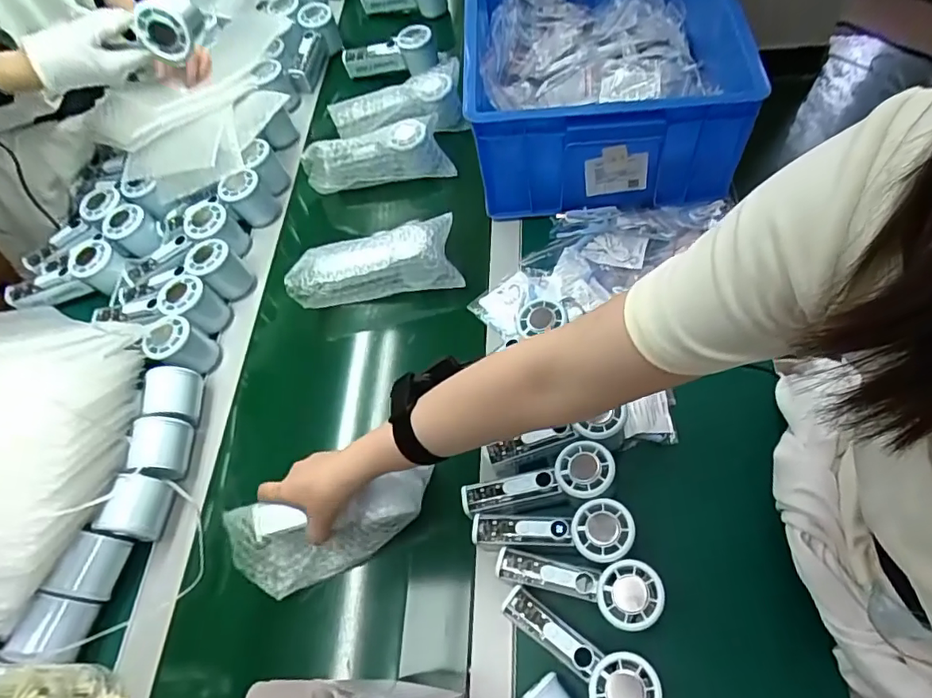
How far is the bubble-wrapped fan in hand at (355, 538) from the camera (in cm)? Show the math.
Edges: (222, 523), (431, 477)
Actual size ≈ 21.8 cm
Apparent size = √((431 - 222)² + (523 - 477)²) = 214 px
Focal length ≈ 540 px
Depth = focal length × actual size / apparent size = 540 × 21.8 / 214 = 55.0 cm
